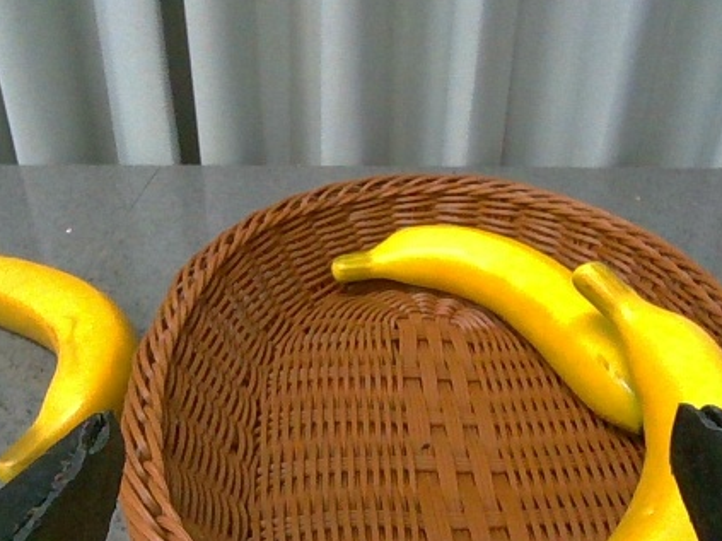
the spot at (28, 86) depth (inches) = 23.3
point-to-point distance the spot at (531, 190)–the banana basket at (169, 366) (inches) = 9.5
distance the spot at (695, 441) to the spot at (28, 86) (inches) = 24.9
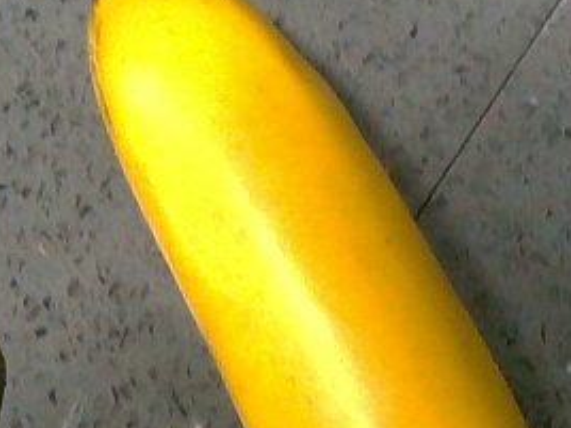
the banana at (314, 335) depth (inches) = 4.3
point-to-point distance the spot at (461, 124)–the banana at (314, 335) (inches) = 2.5
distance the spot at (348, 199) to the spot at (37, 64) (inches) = 2.8
